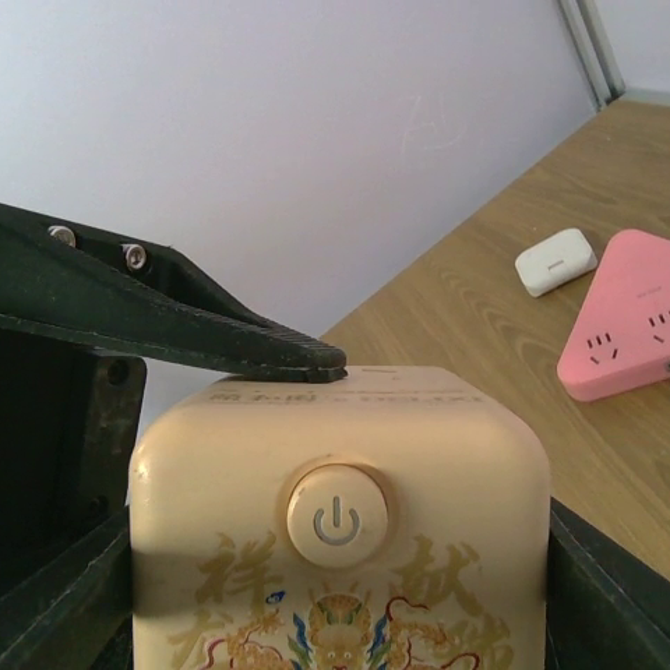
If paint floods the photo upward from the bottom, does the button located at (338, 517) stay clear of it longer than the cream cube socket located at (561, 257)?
No
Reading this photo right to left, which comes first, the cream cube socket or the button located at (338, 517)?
The cream cube socket
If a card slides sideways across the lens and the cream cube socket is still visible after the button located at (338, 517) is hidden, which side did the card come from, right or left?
Left
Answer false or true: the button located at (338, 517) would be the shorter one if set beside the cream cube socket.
True
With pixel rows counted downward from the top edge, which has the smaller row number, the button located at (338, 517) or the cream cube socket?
The cream cube socket
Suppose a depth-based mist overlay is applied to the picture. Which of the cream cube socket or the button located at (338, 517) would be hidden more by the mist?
The cream cube socket
